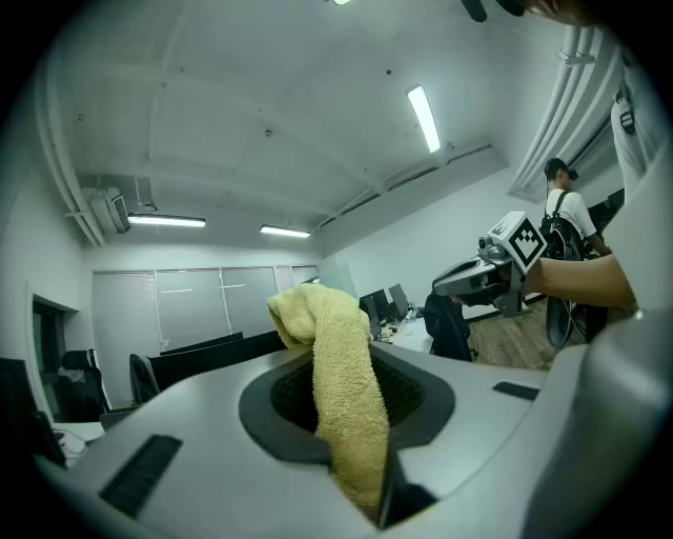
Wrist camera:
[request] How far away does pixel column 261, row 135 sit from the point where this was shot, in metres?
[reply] 1.73 m.
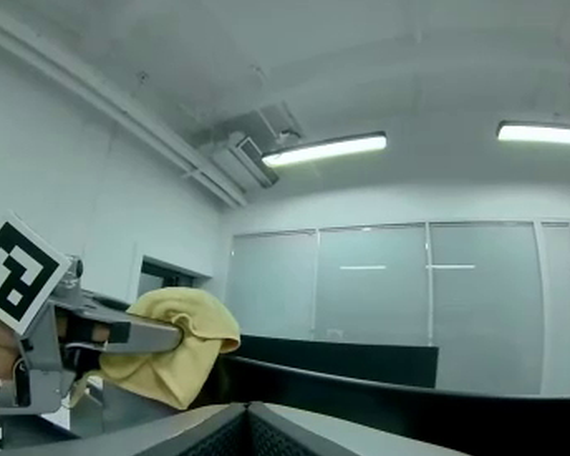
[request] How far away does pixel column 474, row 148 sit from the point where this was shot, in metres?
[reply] 2.57 m.
